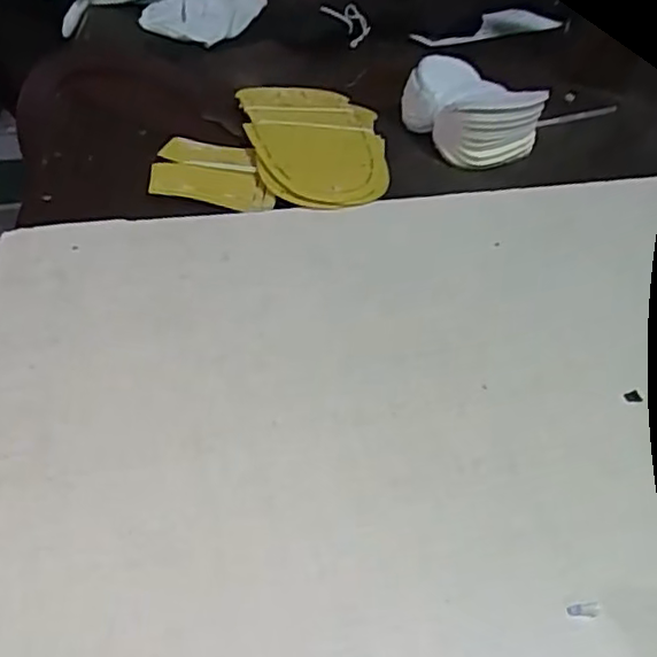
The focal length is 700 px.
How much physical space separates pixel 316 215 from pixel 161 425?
0.654ft

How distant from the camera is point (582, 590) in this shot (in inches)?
10.54

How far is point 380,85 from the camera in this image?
642 mm

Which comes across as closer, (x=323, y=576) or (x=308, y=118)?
(x=323, y=576)

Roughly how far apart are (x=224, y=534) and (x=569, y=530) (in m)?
0.142

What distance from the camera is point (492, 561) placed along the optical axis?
10.74 inches

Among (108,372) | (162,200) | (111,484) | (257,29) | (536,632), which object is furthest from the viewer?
(257,29)

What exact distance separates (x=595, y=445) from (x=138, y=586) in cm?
21.4

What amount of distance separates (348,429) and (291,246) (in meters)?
0.146

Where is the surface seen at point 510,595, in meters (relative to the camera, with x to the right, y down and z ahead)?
(0.069, 0.101, 0.263)

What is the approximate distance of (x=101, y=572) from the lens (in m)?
0.260

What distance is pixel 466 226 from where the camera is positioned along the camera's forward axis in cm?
46.6

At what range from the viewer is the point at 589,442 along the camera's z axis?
0.331 metres

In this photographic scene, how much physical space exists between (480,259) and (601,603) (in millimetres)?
225

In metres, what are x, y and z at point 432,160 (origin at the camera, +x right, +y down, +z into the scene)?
(0.082, -0.133, 0.550)

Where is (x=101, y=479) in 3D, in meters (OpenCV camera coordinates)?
(-0.095, 0.063, 0.290)

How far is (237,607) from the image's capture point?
255 mm

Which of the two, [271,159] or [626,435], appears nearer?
[626,435]

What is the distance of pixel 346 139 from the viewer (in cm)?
52.5

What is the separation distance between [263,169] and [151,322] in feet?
0.555

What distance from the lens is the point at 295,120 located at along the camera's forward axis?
0.548 meters

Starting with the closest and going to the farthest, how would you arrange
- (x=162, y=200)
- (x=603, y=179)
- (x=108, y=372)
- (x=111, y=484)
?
(x=111, y=484) → (x=108, y=372) → (x=162, y=200) → (x=603, y=179)

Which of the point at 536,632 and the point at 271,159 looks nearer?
the point at 536,632
